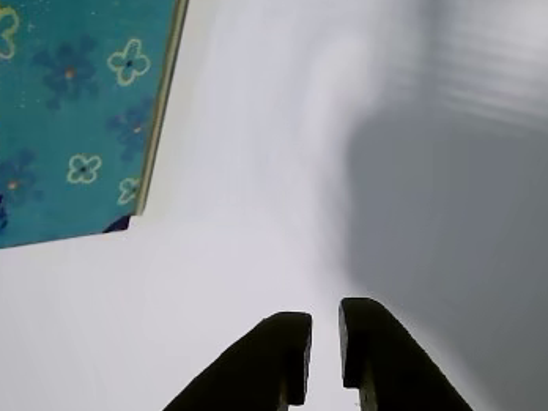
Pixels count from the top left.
- dist the box located at (x=79, y=46) to the point at (x=29, y=277), in centimeters? Return JSON.
- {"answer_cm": 13.7}
- the depth at the box located at (x=79, y=46), in centimeters? Return JSON.
- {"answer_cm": 18.5}
- Quick one: the point at (x=503, y=117) or the point at (x=77, y=328), which is farther out from the camera? Return JSON.
- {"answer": "point at (x=77, y=328)"}
- I want to know how far the point at (x=13, y=125) is from the camera. (in centimeters) Return JSON.
- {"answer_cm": 18.5}
- Depth estimate for the point at (x=43, y=333), please. (in centimeters) Return JSON.
- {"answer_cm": 29.3}
- does the camera sit more than 35cm from the point at (x=333, y=270)
Return JSON.
- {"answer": false}
